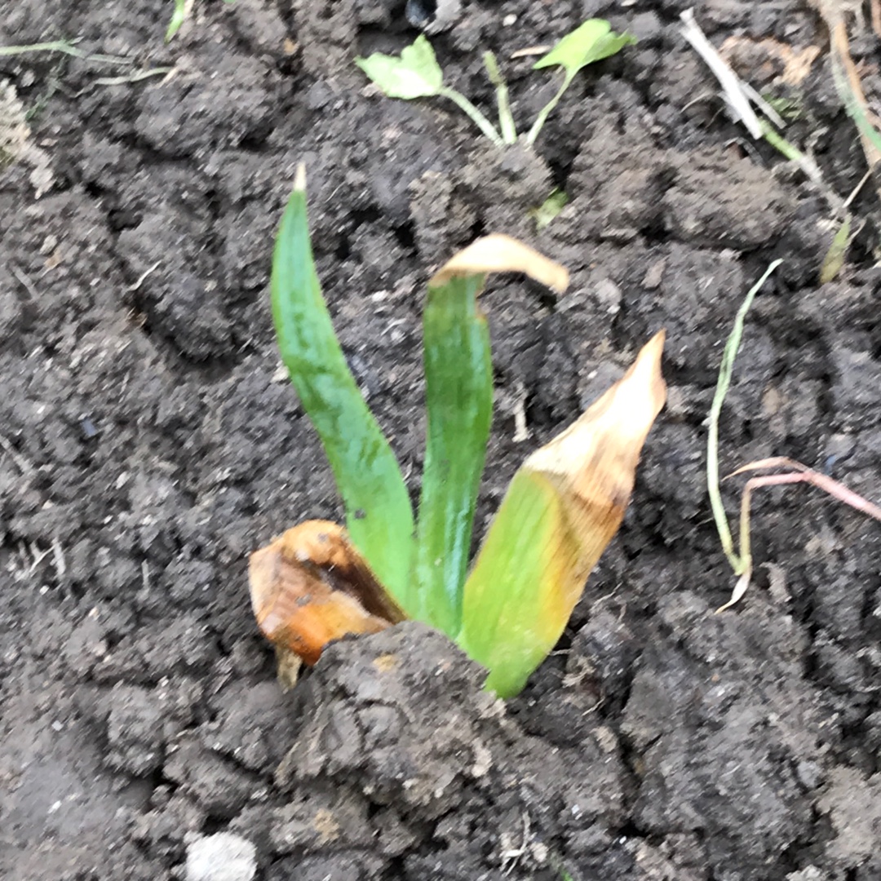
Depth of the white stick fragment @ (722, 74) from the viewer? 16.8 inches
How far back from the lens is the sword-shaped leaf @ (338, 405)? 13.1 inches
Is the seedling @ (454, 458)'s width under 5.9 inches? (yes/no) Yes
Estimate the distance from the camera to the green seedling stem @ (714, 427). 14.9 inches
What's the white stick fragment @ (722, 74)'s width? 0.2 inches
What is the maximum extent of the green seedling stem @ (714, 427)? 3.5 inches
